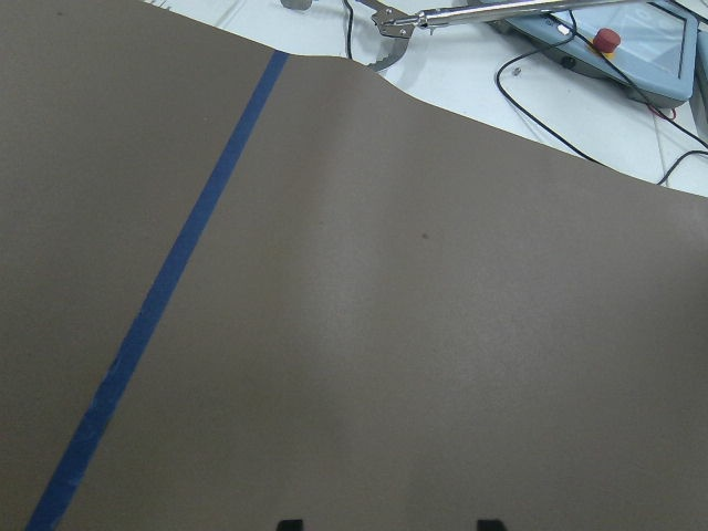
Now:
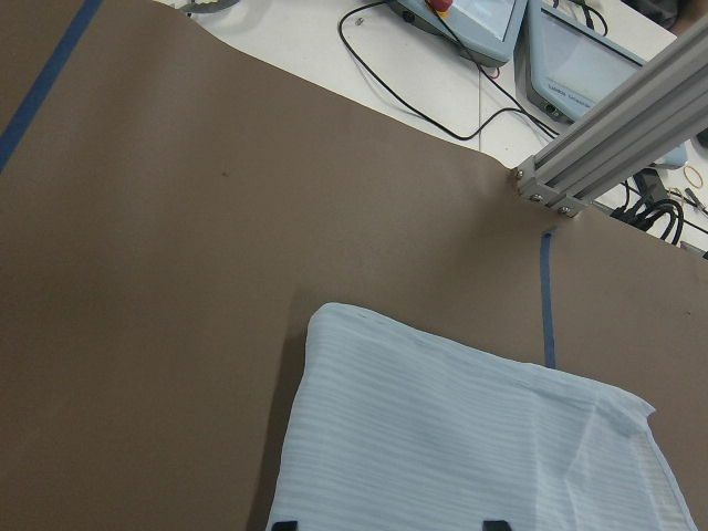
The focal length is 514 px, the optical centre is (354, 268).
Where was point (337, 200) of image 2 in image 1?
[555, 261]
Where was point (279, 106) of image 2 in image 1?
[474, 157]
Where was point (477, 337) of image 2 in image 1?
out of view
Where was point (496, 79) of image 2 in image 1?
[674, 120]
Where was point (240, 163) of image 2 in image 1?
[441, 222]
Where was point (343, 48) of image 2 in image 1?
[503, 100]
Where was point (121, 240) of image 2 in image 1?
[325, 315]
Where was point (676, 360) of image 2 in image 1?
out of view
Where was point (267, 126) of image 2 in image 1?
[464, 180]
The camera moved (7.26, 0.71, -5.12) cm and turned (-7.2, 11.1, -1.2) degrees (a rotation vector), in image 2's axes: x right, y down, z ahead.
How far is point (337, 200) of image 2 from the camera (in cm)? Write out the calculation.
Same point in image 1: (555, 261)
Lens distortion: small
Without the rotation = (555, 261) rotated by (7.2, -11.1, 1.2) degrees = (449, 201)
Disparity in x = 449 - 337 = 112 px
Pixels from centre = 449 - 354 = 95 px
Depth = (focal length × move right - pixels from centre × move ahead) / disparity = (514 × 7.26 - 95 × (-5.12)) / 112 = (3731.64 - (-486.4)) / 112 = 4218.04 / 112 = 37.7 cm
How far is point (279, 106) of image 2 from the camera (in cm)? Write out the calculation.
Same point in image 1: (474, 157)
Lens distortion: small
Without the rotation = (474, 157) rotated by (7.2, -11.1, 1.2) degrees = (378, 93)
Disparity in x = 378 - 279 = 99 px
Pixels from centre = 378 - 354 = 24 px
Depth = (focal length × move right - pixels from centre × move ahead) / disparity = (514 × 7.26 - 24 × (-5.12)) / 99 = (3731.64 - (-122.88)) / 99 = 3854.52 / 99 = 38.9 cm
